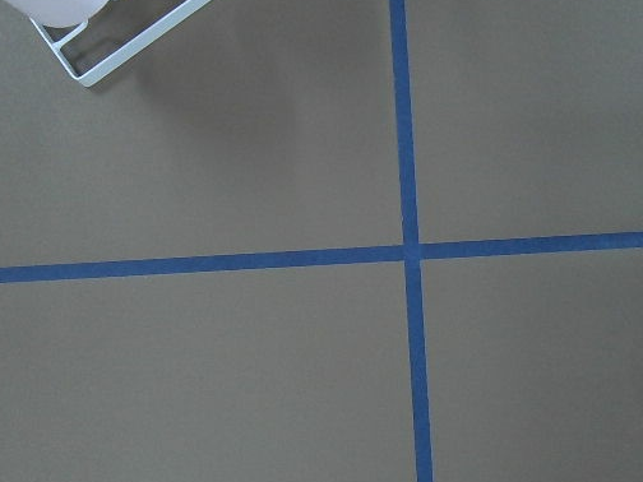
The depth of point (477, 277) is 14.5 in.
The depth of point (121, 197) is 15.4 in.
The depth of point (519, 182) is 14.6 in.
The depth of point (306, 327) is 14.7 in.
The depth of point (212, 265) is 15.0 in.
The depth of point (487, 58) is 15.0 in.
